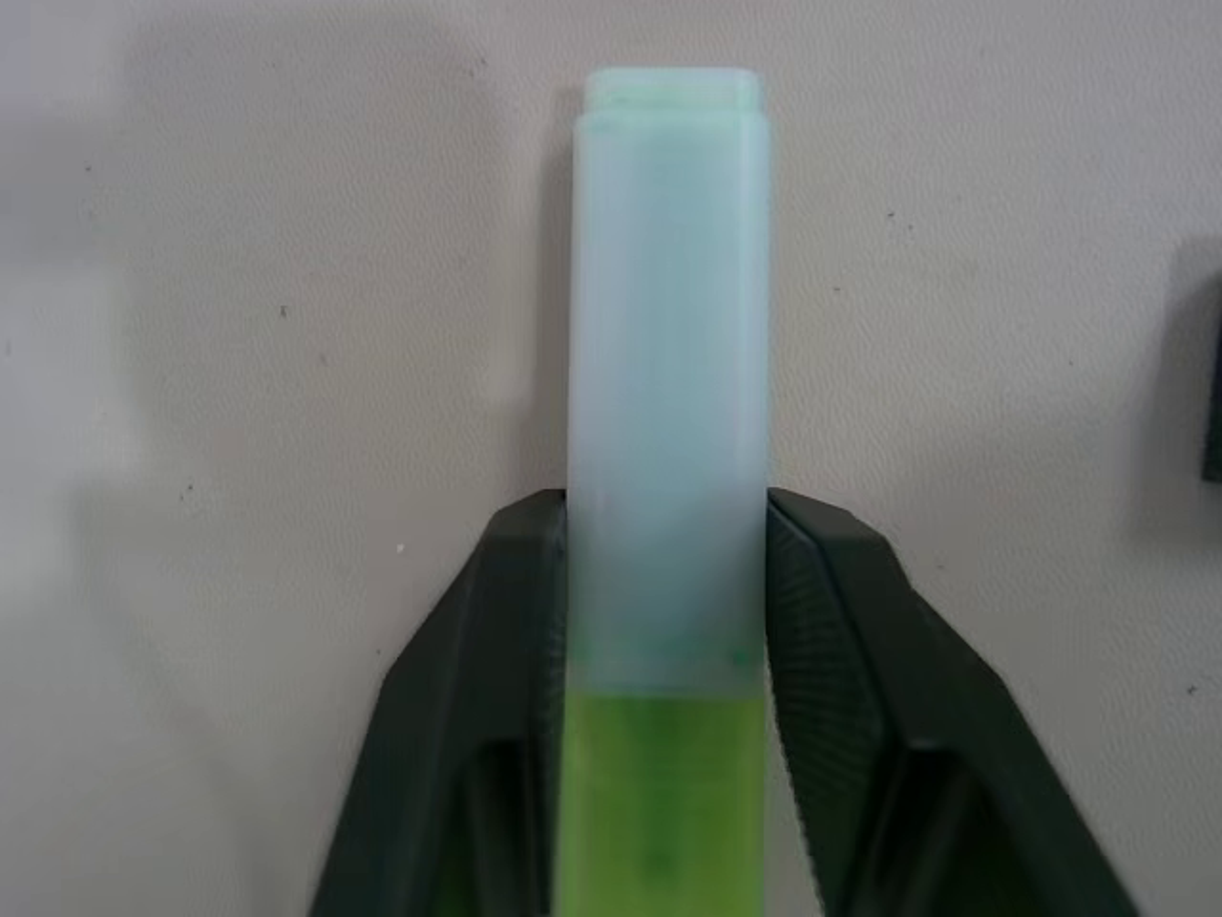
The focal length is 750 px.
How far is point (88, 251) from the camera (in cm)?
11.0
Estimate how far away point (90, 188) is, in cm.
11.0
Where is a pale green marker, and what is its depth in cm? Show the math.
Pixel: (669, 381)
Opposite edges: (568, 491), (765, 494)
Size in the image = sqrt((765 - 568)**2 + (494 - 491)**2) = 197 px
Physical size ~ 2.5 cm
Distance from the camera = focal length * physical size / size in the image = 750 * 2.5 / 197 = 9.5 cm
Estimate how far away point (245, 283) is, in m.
0.108
